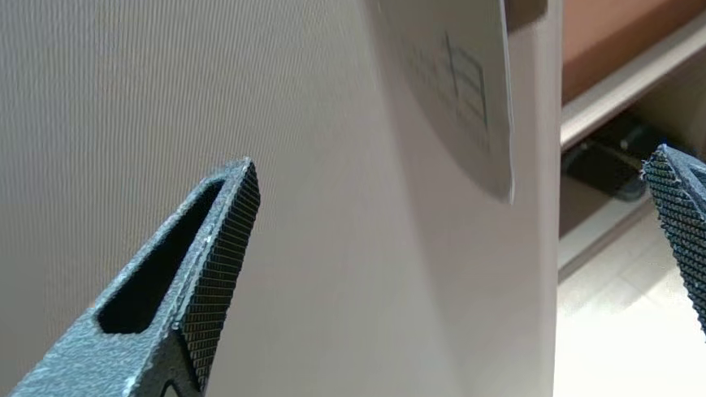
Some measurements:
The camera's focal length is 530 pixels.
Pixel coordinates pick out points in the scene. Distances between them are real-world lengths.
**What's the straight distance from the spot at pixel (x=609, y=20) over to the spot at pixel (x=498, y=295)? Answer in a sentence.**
From the spot at pixel (x=609, y=20) to the spot at pixel (x=498, y=295) it is 57.3 cm.

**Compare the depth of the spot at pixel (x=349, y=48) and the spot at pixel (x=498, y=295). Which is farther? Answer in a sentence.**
Between the spot at pixel (x=349, y=48) and the spot at pixel (x=498, y=295), the object deeper in the scene is the spot at pixel (x=498, y=295).

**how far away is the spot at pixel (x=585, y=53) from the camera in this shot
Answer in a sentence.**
Measured from the camera, the spot at pixel (x=585, y=53) is 76.6 cm away.

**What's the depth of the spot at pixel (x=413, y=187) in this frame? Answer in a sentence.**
From where the picture was taken, the spot at pixel (x=413, y=187) is about 31.4 cm away.

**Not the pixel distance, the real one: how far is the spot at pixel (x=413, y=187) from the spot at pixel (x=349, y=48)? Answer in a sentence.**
The spot at pixel (x=413, y=187) and the spot at pixel (x=349, y=48) are 10.4 cm apart.

